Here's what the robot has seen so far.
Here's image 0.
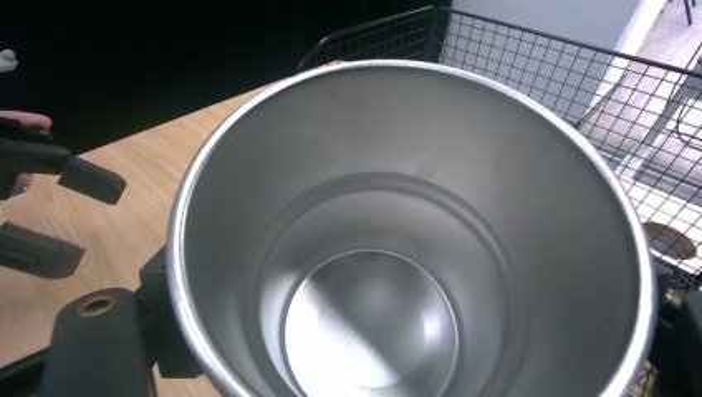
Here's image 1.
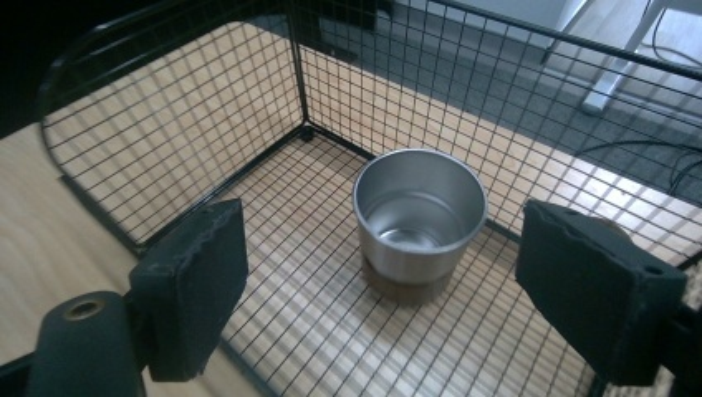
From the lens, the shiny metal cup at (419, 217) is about 0.280 meters away.
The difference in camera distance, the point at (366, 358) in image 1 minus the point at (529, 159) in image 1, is -0.110 meters.
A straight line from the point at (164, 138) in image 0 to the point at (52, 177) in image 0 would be 0.128 meters long.
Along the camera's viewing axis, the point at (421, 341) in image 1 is 0.244 meters out.
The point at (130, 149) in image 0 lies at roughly 0.449 meters from the camera.
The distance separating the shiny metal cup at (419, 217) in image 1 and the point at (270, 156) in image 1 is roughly 0.167 meters.
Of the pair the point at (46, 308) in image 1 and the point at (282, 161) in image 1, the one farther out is the point at (282, 161) in image 1.
